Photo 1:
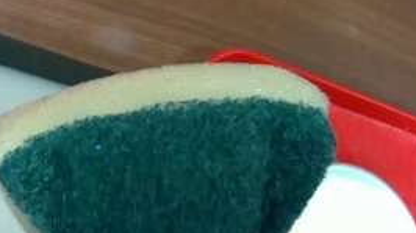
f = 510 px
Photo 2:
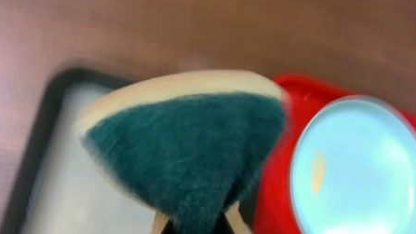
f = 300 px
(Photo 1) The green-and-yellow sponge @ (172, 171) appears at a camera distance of eight centimetres.
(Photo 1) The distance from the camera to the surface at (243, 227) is eight centimetres.
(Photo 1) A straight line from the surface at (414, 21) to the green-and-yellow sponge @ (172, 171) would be fifty-four centimetres long.
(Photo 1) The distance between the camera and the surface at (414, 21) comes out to fifty-five centimetres.
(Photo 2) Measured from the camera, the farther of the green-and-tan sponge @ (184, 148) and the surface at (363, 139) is the surface at (363, 139).
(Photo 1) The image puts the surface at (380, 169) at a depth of forty-nine centimetres.
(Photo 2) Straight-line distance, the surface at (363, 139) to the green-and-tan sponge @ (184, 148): thirty-one centimetres.
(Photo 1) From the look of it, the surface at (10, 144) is seven centimetres from the camera.
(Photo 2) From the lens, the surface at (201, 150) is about eight centimetres away.
